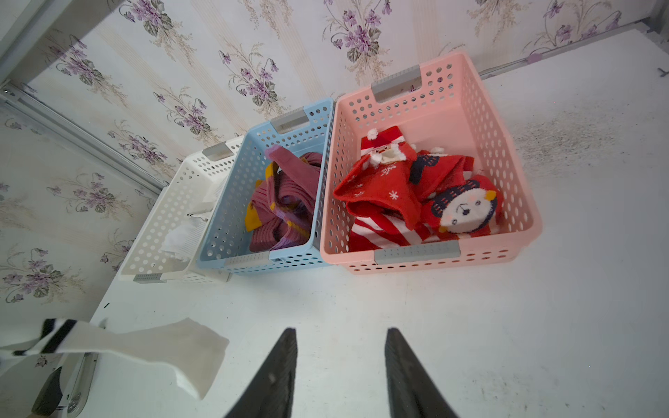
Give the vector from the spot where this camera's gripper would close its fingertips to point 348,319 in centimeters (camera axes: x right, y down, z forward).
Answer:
(1.6, 8.4, 20.8)

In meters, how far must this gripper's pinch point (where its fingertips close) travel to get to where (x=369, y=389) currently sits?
0.214

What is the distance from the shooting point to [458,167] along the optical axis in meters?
0.275

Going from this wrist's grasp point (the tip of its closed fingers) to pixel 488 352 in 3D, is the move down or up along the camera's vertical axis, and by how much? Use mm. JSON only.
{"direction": "down", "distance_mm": 83}

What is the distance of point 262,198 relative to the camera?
16.77 inches

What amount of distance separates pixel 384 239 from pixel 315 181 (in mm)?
144

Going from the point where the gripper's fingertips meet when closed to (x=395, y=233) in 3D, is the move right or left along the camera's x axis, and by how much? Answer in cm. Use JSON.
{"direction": "right", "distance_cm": 7.3}

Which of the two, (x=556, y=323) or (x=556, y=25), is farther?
(x=556, y=25)

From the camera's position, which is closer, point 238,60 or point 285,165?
point 285,165

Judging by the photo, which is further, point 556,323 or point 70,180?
point 70,180

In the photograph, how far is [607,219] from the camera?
24.2cm

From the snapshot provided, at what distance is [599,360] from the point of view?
0.652 ft

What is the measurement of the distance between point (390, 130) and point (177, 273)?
0.416 meters

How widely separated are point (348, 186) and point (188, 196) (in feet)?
1.578

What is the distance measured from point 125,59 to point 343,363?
2.223ft

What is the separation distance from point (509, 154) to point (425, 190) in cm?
9.1

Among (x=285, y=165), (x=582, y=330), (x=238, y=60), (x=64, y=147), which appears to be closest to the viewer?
(x=582, y=330)

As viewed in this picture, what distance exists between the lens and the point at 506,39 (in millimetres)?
407

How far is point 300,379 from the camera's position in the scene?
0.292 metres

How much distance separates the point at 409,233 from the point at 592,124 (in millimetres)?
268

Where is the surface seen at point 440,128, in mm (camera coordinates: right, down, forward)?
(176, -124, 394)

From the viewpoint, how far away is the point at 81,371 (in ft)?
1.495

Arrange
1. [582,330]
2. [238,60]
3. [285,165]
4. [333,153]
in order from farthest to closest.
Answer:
[238,60] > [285,165] > [333,153] > [582,330]

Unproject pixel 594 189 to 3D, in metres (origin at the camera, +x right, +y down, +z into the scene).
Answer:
(0.287, -0.019, 0.260)

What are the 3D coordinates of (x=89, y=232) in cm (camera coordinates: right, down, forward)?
(-67.7, 6.3, 63.9)

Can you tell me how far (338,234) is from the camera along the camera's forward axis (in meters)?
0.313

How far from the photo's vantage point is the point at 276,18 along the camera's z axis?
41.6cm
